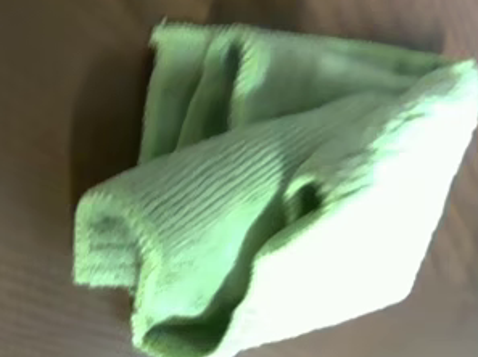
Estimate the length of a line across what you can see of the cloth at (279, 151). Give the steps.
Actual span ~ 11.1 cm
Edges: (243, 351), (301, 34)
Span in the image = sqrt((301 - 243)**2 + (351 - 34)**2) = 322 px
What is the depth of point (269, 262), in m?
0.153
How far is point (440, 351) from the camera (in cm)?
40.0
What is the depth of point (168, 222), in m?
0.132
